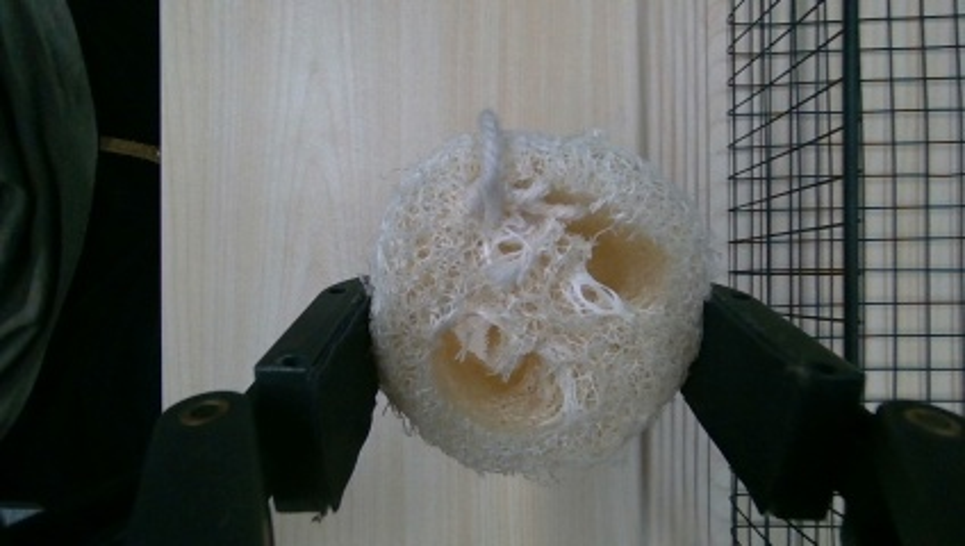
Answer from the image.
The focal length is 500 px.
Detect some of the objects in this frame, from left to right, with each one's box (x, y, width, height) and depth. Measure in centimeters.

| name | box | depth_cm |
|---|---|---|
| dark green fabric | [0, 0, 98, 437] | 29.6 |
| dark green fabric | [0, 0, 162, 546] | 30.7 |
| black wire basket | [728, 0, 237, 544] | 12.7 |

